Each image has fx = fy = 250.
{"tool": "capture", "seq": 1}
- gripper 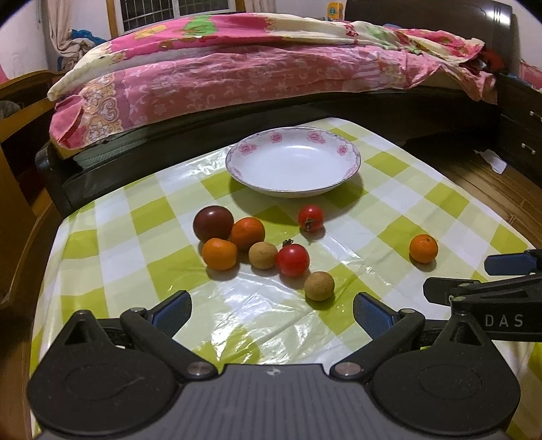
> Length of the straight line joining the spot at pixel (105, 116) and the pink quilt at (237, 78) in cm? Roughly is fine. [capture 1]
22 cm
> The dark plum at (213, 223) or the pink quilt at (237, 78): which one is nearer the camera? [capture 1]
the dark plum
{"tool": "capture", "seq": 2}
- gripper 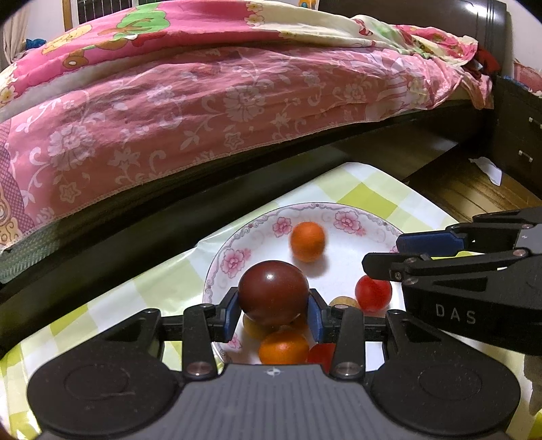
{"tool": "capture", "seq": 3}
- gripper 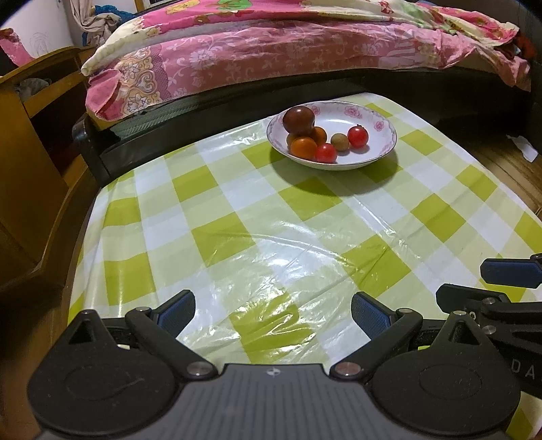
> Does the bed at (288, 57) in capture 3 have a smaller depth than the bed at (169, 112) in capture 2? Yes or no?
no
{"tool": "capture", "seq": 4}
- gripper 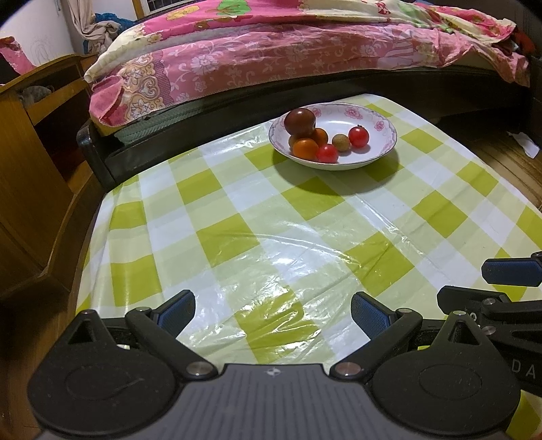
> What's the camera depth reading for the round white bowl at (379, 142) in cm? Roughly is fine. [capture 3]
31 cm
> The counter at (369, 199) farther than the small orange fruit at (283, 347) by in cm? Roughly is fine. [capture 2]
14 cm
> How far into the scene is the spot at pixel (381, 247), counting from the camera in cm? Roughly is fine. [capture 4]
23 cm
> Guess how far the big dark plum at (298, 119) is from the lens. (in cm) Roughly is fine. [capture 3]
29 cm
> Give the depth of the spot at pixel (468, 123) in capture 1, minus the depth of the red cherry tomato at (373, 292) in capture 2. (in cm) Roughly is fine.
63 cm
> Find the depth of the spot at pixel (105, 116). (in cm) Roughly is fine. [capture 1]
30 cm
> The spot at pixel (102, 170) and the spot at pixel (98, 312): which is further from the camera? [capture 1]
the spot at pixel (102, 170)
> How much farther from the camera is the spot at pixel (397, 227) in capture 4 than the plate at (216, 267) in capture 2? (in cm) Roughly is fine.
5 cm
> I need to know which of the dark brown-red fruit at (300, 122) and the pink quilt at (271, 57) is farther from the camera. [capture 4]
the pink quilt
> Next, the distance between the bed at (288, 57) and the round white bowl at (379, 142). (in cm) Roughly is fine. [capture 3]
22 cm
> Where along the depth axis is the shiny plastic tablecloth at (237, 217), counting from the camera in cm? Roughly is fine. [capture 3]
28 cm
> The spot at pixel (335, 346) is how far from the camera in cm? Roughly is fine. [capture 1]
18 cm
